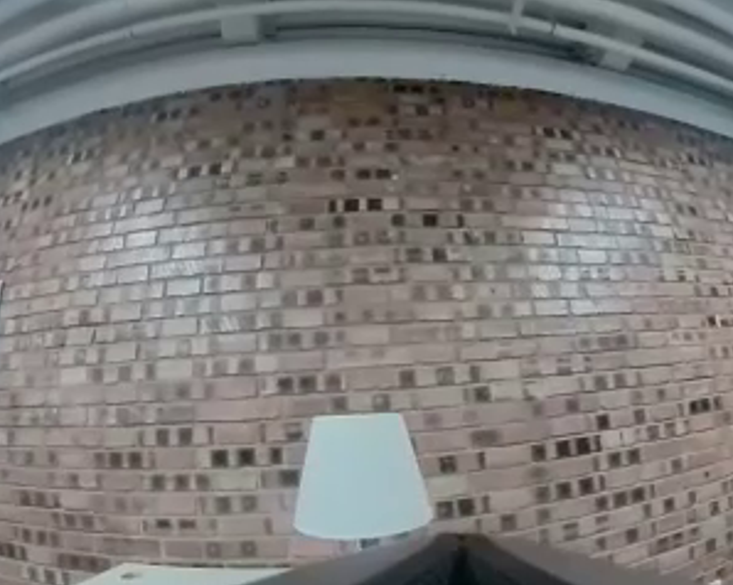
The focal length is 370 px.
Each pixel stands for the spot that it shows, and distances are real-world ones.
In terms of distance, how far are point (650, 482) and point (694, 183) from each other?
131.0 cm

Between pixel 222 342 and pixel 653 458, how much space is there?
133.1 cm

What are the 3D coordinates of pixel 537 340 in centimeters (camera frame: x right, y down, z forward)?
(49.5, 13.3, 99.9)

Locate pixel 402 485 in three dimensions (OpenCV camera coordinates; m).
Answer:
(0.042, 0.273, 0.483)

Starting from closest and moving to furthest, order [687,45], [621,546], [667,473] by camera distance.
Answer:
[621,546]
[667,473]
[687,45]

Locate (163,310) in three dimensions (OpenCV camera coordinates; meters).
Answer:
(-0.602, 0.041, 1.084)

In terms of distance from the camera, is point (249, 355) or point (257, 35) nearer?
point (249, 355)

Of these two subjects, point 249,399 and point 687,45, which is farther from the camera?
point 687,45

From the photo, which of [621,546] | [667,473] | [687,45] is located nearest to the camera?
[621,546]

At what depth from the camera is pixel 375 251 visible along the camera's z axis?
112.0 centimetres

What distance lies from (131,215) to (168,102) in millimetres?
527

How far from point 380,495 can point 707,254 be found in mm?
1535

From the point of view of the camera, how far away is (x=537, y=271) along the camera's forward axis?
108.1 cm

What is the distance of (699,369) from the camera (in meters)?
0.931

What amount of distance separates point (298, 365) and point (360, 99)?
990 millimetres

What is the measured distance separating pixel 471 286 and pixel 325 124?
77.7 cm

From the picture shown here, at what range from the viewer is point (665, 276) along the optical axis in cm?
106.4

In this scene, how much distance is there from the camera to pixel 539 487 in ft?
2.761

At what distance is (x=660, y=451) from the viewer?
2.770 feet

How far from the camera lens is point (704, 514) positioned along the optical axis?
74.5 cm

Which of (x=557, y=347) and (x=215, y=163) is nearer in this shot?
(x=557, y=347)

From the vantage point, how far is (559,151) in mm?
1266

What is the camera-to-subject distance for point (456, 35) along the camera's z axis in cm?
157.5
